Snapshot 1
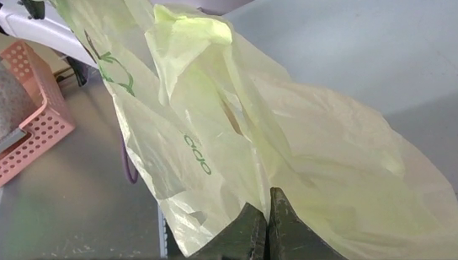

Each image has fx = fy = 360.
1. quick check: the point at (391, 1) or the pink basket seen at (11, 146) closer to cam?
point at (391, 1)
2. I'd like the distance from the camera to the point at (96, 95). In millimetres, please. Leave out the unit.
793
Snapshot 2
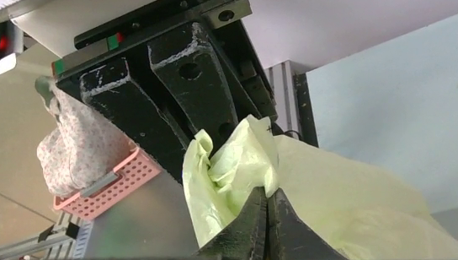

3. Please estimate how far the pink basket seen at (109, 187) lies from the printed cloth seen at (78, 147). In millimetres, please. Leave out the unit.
99
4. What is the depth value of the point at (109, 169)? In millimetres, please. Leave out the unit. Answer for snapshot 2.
720
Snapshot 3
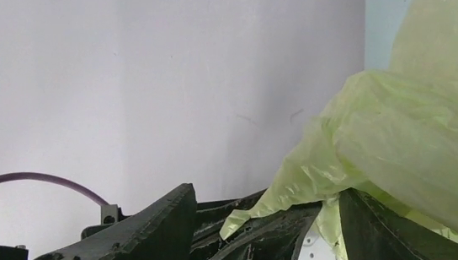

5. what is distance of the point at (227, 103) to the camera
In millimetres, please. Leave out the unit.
696
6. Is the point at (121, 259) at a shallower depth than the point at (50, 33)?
Yep.
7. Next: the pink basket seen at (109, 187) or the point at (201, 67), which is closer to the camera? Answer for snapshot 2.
point at (201, 67)
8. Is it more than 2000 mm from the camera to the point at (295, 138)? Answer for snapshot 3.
Nope.
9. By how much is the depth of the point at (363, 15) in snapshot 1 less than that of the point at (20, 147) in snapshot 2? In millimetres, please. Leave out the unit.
693
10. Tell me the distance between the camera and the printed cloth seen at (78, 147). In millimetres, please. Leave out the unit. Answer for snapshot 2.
695
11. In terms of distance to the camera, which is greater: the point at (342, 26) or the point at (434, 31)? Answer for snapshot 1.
point at (342, 26)
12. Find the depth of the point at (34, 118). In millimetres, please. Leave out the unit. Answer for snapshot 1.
689
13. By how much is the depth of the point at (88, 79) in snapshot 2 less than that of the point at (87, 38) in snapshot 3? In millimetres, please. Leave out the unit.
536
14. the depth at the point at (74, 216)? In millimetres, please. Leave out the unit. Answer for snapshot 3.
680
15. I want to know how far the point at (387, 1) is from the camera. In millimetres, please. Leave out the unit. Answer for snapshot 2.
677
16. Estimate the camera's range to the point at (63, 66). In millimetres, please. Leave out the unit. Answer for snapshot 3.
669
